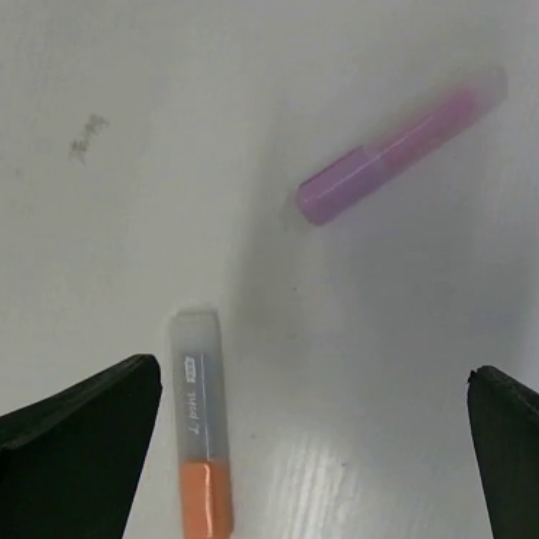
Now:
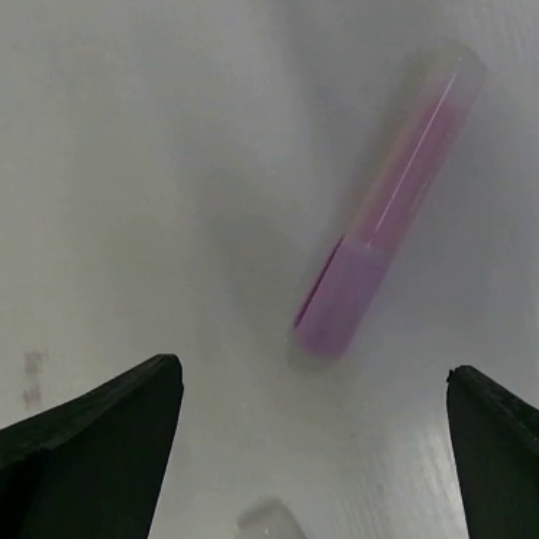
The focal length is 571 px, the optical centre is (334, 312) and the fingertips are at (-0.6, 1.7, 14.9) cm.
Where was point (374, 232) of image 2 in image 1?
[384, 151]
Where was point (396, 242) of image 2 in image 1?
[396, 168]
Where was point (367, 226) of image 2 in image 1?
[382, 146]
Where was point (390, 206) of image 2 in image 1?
[405, 141]
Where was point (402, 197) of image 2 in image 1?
[415, 140]
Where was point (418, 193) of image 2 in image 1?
[426, 144]
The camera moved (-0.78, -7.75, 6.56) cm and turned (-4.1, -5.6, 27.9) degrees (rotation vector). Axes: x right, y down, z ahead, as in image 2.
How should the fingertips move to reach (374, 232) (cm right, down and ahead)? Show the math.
Same point in image 1: (384, 151)
Lens distortion: small
With the camera's turn undone = (384, 151) rotated by (4.1, 5.6, -27.9) degrees = (346, 88)
Disparity in y = 88 − 232 = -144 px
Pixels from centre = 88 − 312 = -224 px
Depth = (focal length × move down − pixels from centre × move ahead) / disparity = (571 × (-7.75) − (-224) × 6.56) / (-144) = (-4425.25 − (-1469.44)) / (-144) = -2955.81 / (-144) = 20.5 cm
Right of the camera = (x − centre x) × depth / focal length = (374 − 334) × 20.5 / 571 = 1.4 cm
Down from the camera = (y − centre y) × depth / focal length = (232 − 312) × 20.5 / 571 = -2.9 cm
Offset = (right, down, depth) − fingertips = (1.4, -2.9, 20.5) − (-0.6, 1.7, 14.9) = (2.0, -4.6, 5.6) cm
Would closing now pinch that exact spot? no
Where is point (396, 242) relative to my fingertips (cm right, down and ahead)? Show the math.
Same point in image 1: (396, 168)
Lens distortion: small
With the camera's turn undone = (396, 168) rotated by (4.1, 5.6, -27.9) degrees = (366, 97)
Disparity in y = 97 − 242 = -145 px
Pixels from centre = 97 − 312 = -215 px
Depth = (focal length × move down − pixels from centre × move ahead) / disparity = (571 × (-7.75) − (-215) × 6.56) / (-145) = (-4425.25 − (-1410.4)) / (-145) = -3014.85 / (-145) = 20.8 cm
Right of the camera = (x − centre x) × depth / focal length = (396 − 334) × 20.8 / 571 = 2.3 cm
Down from the camera = (y − centre y) × depth / focal length = (242 − 312) × 20.8 / 571 = -2.5 cm
Offset = (right, down, depth) − fingertips = (2.3, -2.5, 20.8) − (-0.6, 1.7, 14.9) = (2.9, -4.2, 5.9) cm
Would closing now pinch that exact spot? no
